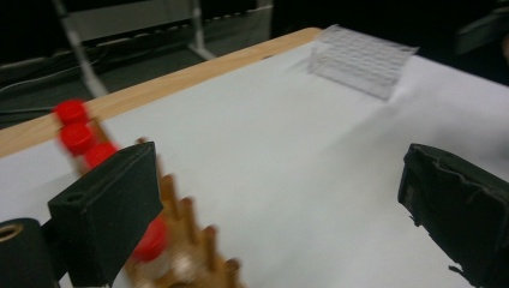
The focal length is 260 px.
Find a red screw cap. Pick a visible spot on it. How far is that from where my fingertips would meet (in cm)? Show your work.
Where the fingertips would meet: at (276, 161), depth ≈ 11.4 cm
Red screw cap: at (77, 135), depth ≈ 16.0 cm
Ahead = object depth - fingertip depth = 16.0 - 11.4 = 4.6 cm
Right of the fingertips ≈ -11.9 cm
Down from the fingertips ≈ -1.3 cm
Distance = √(ahead² + right² + down²) = √(4.6² + (-11.9)² + (-1.3)²) = 12.8 cm
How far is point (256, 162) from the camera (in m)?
0.334
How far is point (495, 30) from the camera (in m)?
0.257
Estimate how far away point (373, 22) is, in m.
1.122
